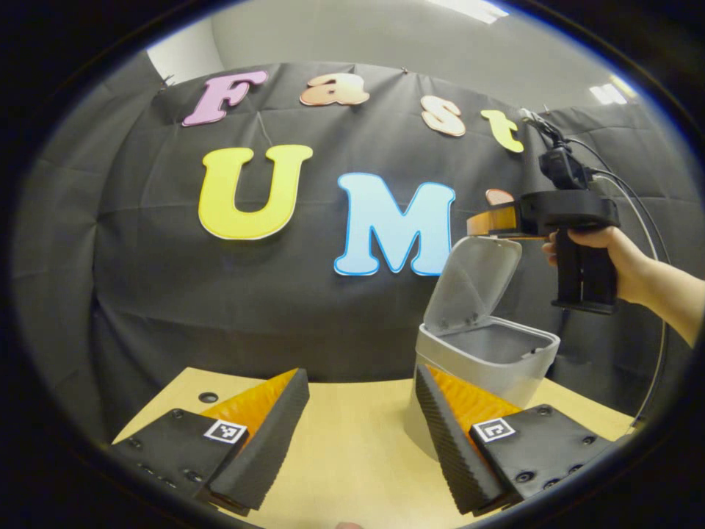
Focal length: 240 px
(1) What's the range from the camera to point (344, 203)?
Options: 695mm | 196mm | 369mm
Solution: 695mm
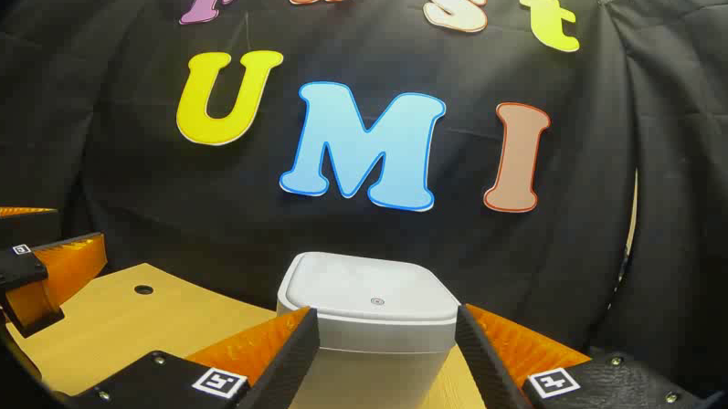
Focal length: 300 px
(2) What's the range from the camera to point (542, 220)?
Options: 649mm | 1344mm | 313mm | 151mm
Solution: 649mm
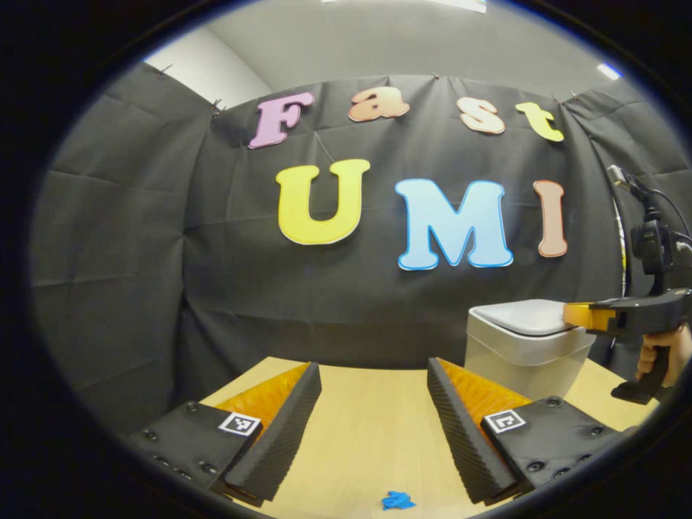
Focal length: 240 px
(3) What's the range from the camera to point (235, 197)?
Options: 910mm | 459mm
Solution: 910mm
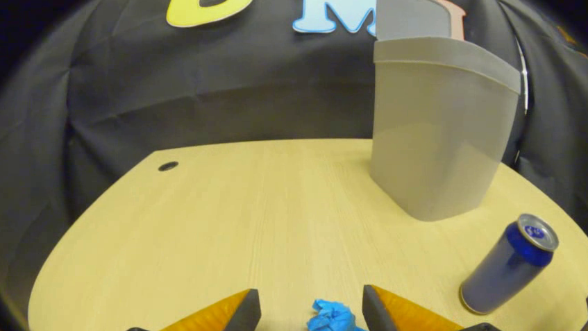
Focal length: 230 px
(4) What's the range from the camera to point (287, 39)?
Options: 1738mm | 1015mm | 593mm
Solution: 593mm
